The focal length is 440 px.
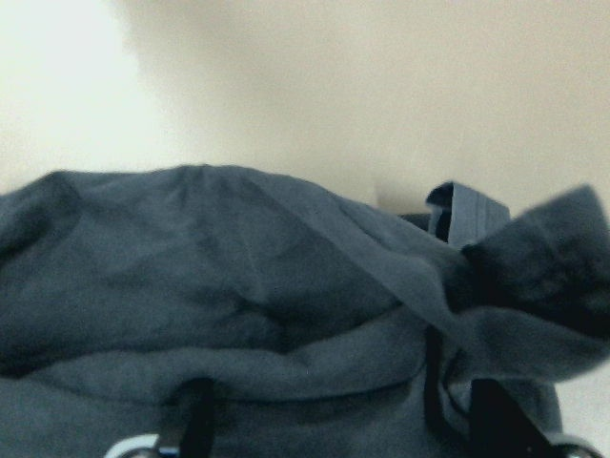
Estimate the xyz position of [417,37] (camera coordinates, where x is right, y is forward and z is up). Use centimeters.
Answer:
(6.9, 27.0, 11.6)

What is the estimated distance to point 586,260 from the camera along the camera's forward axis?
0.19 m

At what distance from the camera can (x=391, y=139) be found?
25.6cm

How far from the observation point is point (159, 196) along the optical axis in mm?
271

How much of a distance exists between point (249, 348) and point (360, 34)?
19.9 centimetres

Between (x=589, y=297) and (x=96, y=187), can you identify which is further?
(x=96, y=187)

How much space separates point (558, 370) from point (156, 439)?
0.17 meters

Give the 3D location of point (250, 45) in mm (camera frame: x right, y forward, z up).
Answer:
(-34, 266, 110)

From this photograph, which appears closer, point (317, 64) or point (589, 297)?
point (589, 297)

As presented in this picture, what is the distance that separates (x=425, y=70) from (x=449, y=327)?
0.502 feet

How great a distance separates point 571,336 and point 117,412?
22.6 cm

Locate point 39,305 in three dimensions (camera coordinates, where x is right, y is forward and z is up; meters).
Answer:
(-0.155, 0.256, -0.046)

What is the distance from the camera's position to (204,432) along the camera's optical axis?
0.579 feet

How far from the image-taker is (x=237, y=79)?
0.857 feet

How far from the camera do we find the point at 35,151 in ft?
0.81

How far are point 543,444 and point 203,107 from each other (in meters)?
0.23

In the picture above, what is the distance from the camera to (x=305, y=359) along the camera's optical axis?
22.6 cm

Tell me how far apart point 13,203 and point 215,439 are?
18.4cm

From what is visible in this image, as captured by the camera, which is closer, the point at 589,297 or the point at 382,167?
the point at 589,297

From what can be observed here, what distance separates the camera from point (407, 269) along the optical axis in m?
0.22

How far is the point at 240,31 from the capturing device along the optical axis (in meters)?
0.27
